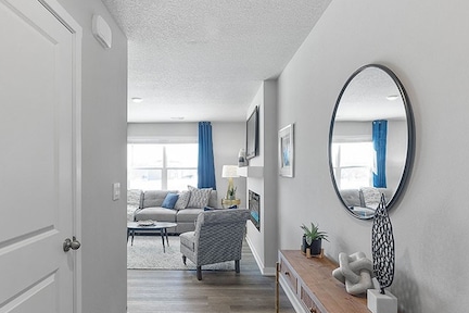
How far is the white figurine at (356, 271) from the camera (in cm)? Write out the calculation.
Opposite edges: (355, 252), (355, 296)
Actual size ≈ 19.9 cm
Size in pixels = 296 − 252 = 44 px
Focal length ≈ 320 px
Depth = focal length × actual size ÷ size in pixels = 320 × 19.9 ÷ 44 = 144.7 cm
